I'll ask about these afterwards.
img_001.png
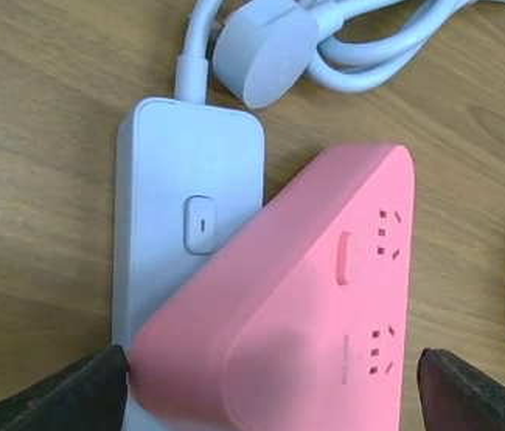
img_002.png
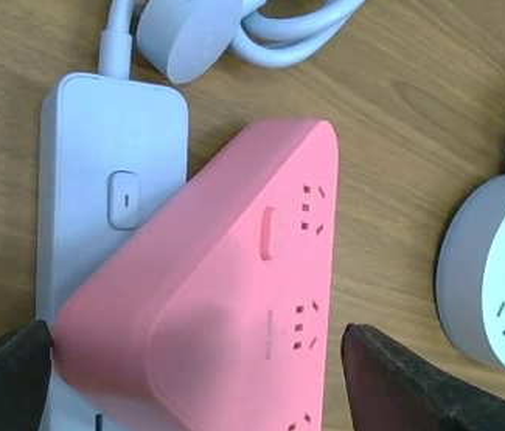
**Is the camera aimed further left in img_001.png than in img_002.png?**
yes

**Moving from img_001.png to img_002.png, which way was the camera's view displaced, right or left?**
right

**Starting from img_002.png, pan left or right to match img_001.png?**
left

